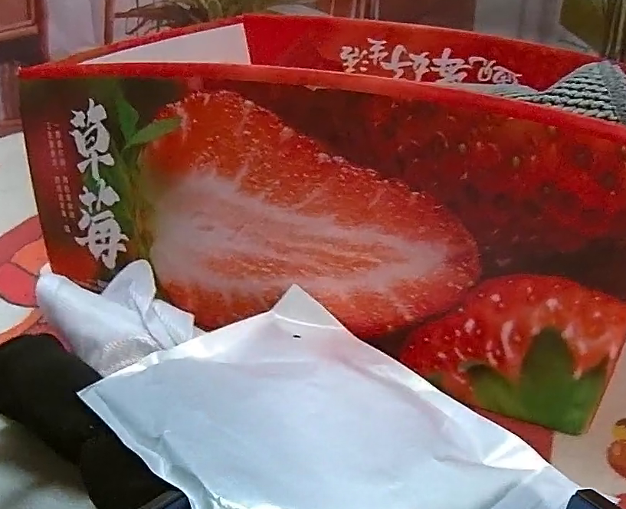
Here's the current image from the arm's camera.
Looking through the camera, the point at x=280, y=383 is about 16.7 cm away.
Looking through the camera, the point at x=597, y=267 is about 17.9 cm away.
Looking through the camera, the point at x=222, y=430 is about 14.8 cm away.
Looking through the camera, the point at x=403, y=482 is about 13.1 cm away.
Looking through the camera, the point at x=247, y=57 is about 45.5 cm away.
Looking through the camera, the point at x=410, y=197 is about 20.1 cm away.
